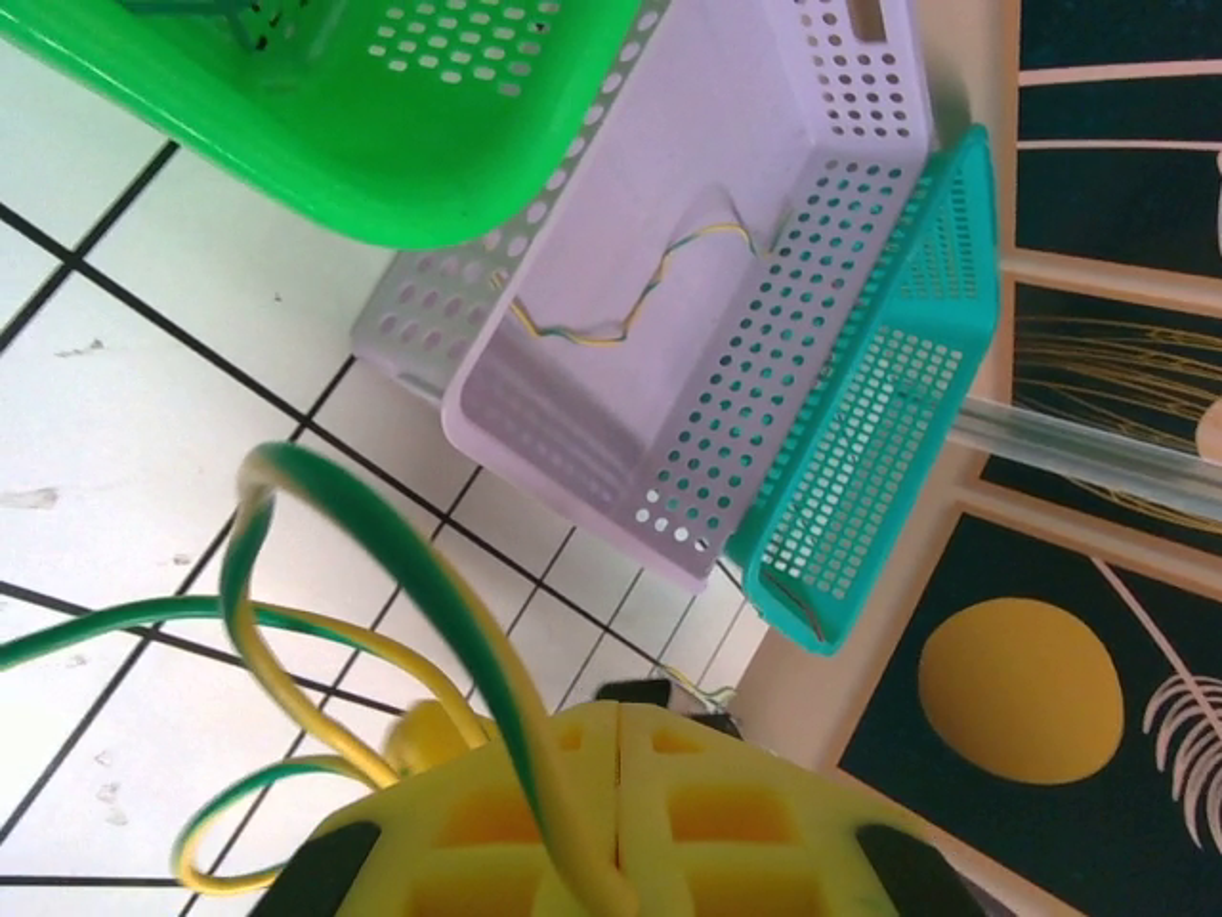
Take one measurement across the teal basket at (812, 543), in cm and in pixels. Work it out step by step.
Actual size ≈ 35.4 cm
Edge pixels: (770, 623), (994, 196)
Size in the image = √((994 − 770)² + (623 − 196)²) = 482 px
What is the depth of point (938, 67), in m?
0.52
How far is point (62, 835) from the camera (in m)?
0.29
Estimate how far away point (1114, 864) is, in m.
0.64
